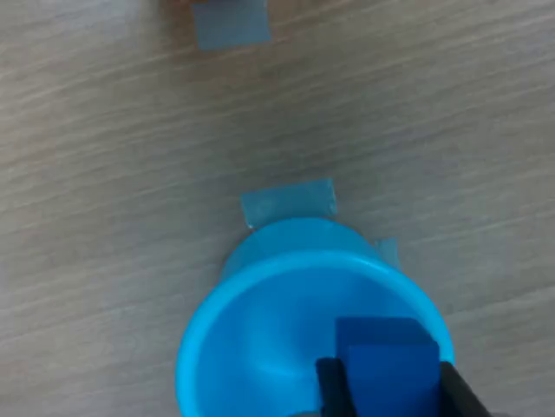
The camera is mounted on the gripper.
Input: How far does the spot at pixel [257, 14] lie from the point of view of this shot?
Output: 227 mm
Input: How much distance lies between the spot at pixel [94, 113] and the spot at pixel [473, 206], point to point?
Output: 179 mm
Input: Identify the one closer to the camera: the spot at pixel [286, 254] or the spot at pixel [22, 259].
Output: the spot at pixel [286, 254]
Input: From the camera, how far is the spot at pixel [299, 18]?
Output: 227 mm
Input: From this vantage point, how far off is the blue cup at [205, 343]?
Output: 198 mm
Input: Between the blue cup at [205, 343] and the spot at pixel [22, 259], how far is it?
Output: 113 mm
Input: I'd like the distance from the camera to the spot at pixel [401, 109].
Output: 238 mm
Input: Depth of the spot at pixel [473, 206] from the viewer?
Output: 251 mm
